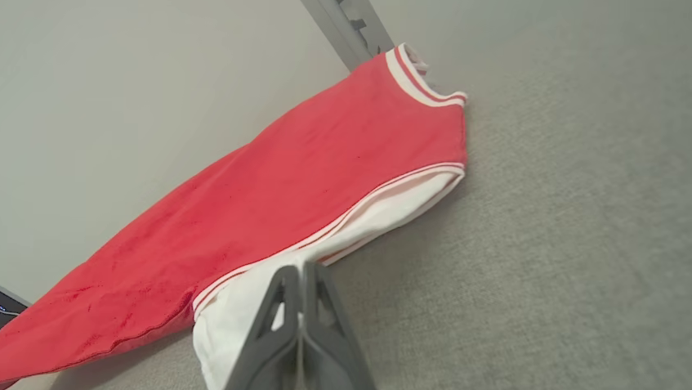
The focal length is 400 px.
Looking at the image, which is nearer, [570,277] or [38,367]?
[570,277]

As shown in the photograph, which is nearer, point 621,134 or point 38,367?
point 621,134

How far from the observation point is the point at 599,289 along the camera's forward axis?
5.12 inches

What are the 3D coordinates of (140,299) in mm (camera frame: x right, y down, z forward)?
(-126, 63, 228)

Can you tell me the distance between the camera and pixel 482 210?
0.18m

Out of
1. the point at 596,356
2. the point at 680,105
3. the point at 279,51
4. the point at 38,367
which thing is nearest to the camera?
the point at 596,356

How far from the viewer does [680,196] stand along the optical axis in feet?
0.45

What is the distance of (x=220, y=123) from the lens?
647 mm

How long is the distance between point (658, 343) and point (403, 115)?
16.0cm

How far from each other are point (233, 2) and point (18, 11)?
1.065 feet

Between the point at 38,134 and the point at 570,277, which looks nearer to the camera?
the point at 570,277

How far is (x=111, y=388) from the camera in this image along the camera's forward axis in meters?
0.26

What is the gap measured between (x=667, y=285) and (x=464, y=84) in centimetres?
18.9

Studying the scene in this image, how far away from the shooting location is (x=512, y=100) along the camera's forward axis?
0.23 meters

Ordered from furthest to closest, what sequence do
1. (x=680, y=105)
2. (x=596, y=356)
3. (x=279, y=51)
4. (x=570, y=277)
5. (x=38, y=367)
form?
(x=279, y=51) → (x=38, y=367) → (x=680, y=105) → (x=570, y=277) → (x=596, y=356)

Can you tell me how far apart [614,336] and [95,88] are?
72.0 cm

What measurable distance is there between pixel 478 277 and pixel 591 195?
5.0 cm

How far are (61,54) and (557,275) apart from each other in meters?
0.72

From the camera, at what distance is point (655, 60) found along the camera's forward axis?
0.19m

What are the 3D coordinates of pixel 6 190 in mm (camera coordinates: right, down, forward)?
(-679, -13, 726)

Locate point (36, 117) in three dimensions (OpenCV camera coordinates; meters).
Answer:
(-0.529, -0.137, 0.640)

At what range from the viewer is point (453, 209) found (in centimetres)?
19.2

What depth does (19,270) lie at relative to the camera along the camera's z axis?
0.85 metres
